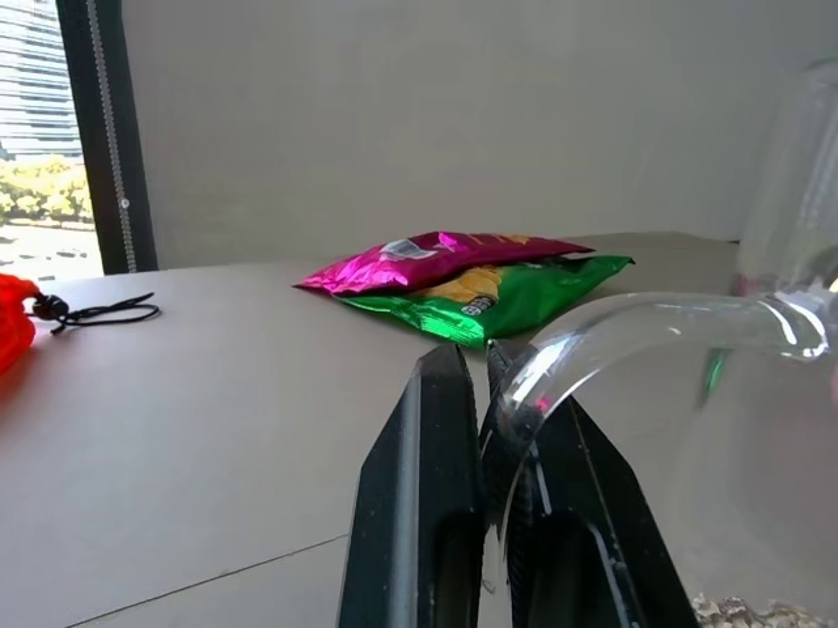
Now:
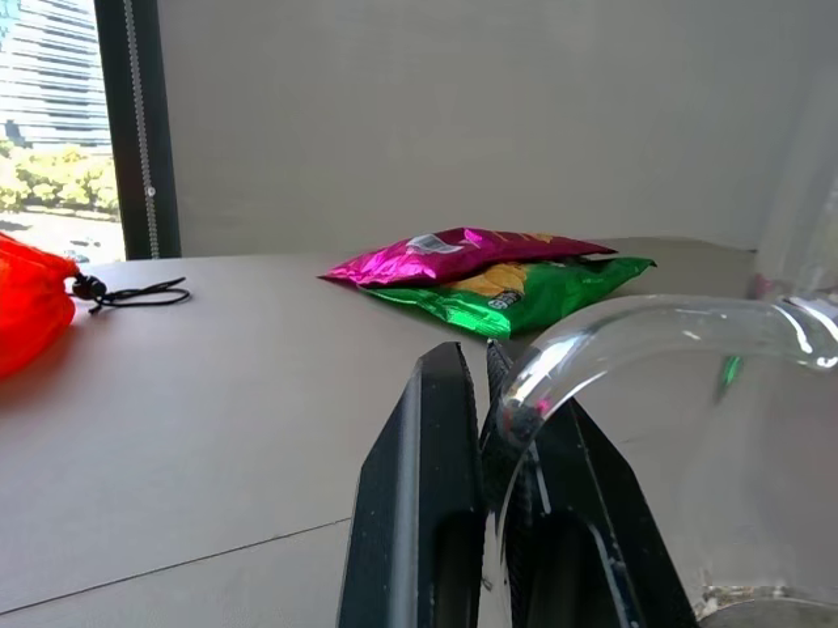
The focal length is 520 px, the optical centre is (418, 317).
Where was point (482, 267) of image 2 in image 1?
[456, 272]
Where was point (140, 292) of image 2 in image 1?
[107, 309]
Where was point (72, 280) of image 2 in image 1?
[32, 300]
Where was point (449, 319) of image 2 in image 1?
[423, 327]
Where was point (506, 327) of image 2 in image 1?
[479, 334]
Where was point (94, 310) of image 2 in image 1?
[57, 330]
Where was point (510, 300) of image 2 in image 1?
[483, 305]
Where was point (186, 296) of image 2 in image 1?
[155, 311]
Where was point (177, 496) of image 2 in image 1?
[116, 534]
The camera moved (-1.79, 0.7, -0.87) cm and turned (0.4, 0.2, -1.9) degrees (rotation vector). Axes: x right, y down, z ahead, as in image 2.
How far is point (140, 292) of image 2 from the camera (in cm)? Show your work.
Same point in image 1: (107, 309)
Lens distortion: small
Corrected for the turn = (107, 309) rotated by (-0.4, -0.2, 1.9) degrees = (105, 302)
Parallax in x = 105 - 140 = -35 px
Pixels from centre = 105 - 418 = -313 px
Depth = (focal length · move right - pixels from centre · move ahead) / parallax = (520 · (-1.79) - (-313) · (-0.87)) / (-35) = (-930.8 - 272.31) / (-35) = -1203.11 / (-35) = 34.4 cm
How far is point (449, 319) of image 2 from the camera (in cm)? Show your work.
Same point in image 1: (423, 327)
Lens distortion: small
Corrected for the turn = (423, 327) rotated by (-0.4, -0.2, 1.9) degrees = (421, 331)
Parallax in x = 421 - 449 = -28 px
Pixels from centre = 421 - 418 = 3 px
Depth = (focal length · move right - pixels from centre · move ahead) / parallax = (520 · (-1.79) - 3 · (-0.87)) / (-28) = (-930.8 - (-2.61)) / (-28) = -928.19 / (-28) = 33.1 cm
